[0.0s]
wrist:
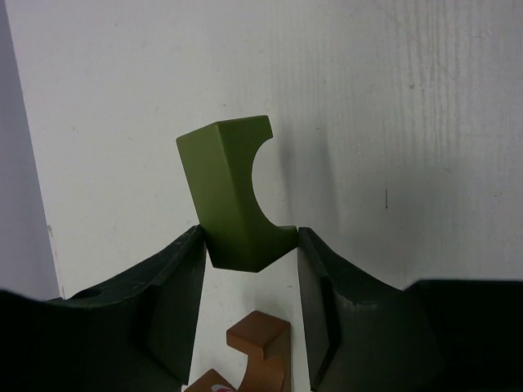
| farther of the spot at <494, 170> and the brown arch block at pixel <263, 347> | the brown arch block at pixel <263, 347> |
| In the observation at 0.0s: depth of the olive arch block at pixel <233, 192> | 14 cm |
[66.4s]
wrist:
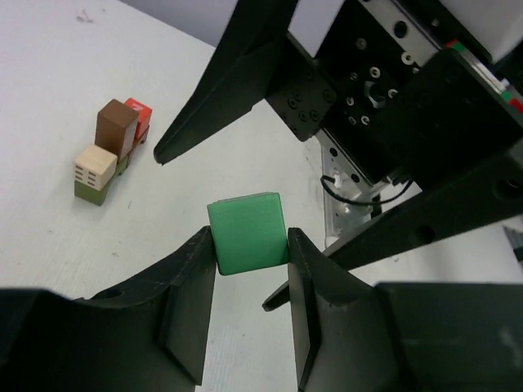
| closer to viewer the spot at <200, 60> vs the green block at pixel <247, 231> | the green block at pixel <247, 231> |
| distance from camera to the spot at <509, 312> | 4 cm |
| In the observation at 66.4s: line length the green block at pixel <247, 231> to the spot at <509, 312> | 12 cm |
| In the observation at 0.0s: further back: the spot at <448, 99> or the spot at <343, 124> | the spot at <343, 124> |
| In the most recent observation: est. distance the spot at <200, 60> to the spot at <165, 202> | 32 cm |
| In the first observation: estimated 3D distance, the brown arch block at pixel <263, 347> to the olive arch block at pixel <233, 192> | 10 cm |
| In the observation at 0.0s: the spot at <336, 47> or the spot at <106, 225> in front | the spot at <336, 47> |
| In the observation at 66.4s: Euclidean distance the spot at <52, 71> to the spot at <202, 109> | 39 cm |
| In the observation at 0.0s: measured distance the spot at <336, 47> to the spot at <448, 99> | 6 cm |
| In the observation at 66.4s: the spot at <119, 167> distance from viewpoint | 36 cm |
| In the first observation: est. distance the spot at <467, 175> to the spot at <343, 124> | 6 cm |
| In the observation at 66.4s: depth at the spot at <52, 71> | 42 cm |
